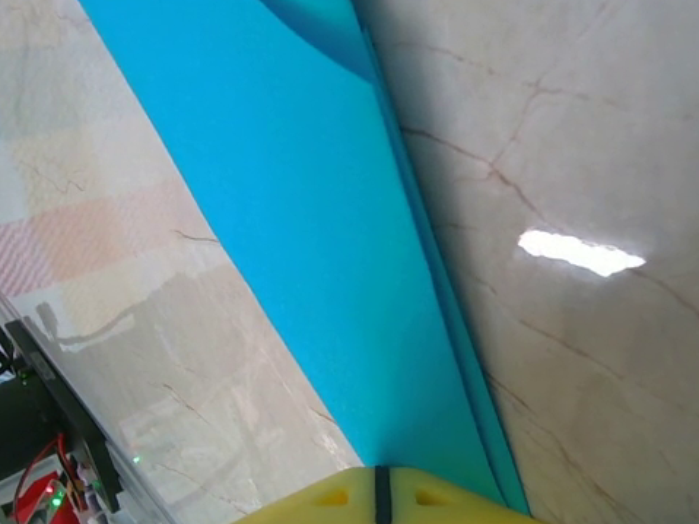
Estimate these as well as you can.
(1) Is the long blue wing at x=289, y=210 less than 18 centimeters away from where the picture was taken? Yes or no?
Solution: yes
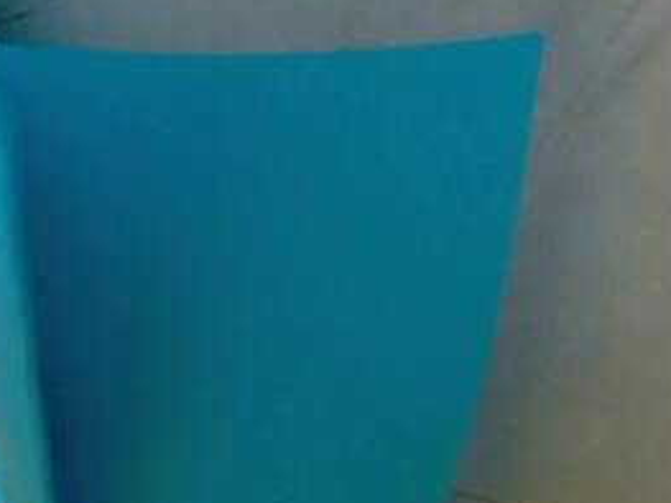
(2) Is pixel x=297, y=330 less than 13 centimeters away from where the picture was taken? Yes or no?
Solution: yes
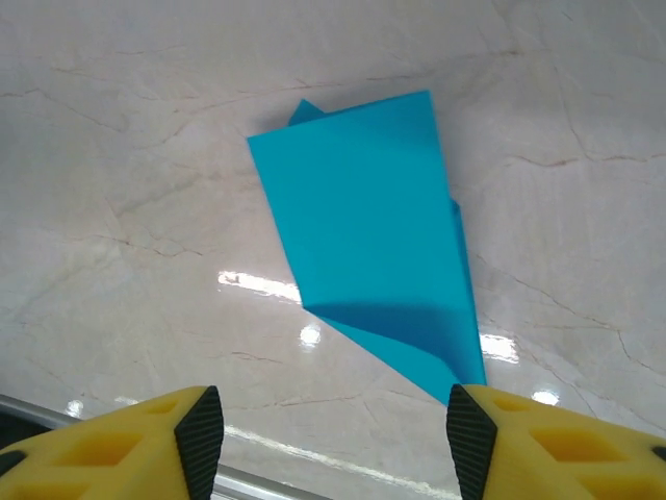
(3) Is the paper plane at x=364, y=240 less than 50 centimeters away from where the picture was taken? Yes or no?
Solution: yes
